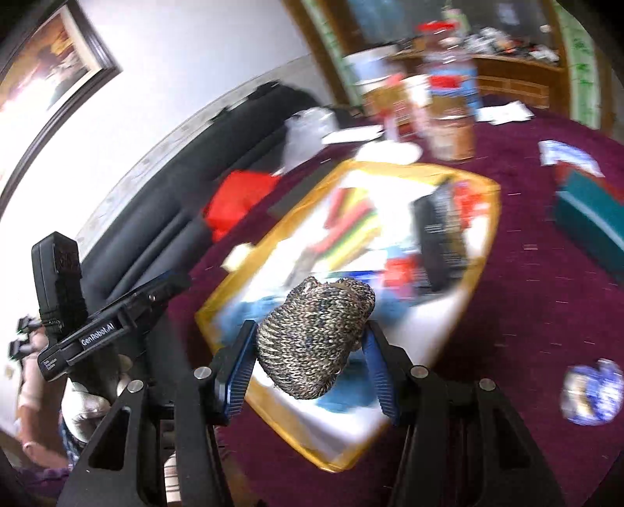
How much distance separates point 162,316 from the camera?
0.947 m

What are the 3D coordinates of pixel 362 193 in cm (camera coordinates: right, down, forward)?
(7.0, -9.4, 31.2)

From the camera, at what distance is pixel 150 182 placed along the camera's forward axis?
980 millimetres

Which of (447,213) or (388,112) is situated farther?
(388,112)

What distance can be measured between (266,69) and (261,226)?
1479 mm

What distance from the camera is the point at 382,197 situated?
11.55 inches

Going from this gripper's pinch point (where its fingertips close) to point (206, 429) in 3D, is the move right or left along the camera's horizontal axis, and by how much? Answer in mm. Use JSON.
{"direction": "left", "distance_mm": 29}

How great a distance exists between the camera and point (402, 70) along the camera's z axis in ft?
1.039

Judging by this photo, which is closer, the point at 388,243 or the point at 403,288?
the point at 403,288

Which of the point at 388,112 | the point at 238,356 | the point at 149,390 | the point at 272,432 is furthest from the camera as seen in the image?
the point at 388,112

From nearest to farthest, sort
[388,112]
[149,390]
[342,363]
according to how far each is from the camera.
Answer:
[149,390] < [342,363] < [388,112]

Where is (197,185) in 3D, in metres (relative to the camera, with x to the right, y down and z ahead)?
(-0.553, -0.375, 1.037)

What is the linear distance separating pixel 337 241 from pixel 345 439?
19.9 centimetres

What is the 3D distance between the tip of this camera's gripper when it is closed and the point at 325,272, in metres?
0.125

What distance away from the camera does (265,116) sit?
114.6 cm

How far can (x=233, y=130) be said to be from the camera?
3.572 feet

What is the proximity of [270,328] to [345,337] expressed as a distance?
36 mm

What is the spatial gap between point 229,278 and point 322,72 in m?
1.644

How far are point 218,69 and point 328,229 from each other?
4.843ft

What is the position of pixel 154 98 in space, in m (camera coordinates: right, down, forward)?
(-0.872, -0.914, 0.878)

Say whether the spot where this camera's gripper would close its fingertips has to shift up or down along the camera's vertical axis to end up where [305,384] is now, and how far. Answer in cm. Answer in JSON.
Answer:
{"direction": "down", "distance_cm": 2.0}

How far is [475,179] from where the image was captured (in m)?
0.218

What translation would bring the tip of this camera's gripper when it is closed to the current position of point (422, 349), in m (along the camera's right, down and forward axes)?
(0.092, 0.036, 0.047)

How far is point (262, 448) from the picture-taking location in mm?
173

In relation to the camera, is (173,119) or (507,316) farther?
(173,119)

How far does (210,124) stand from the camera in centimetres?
113.6

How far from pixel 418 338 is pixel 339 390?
0.080 meters
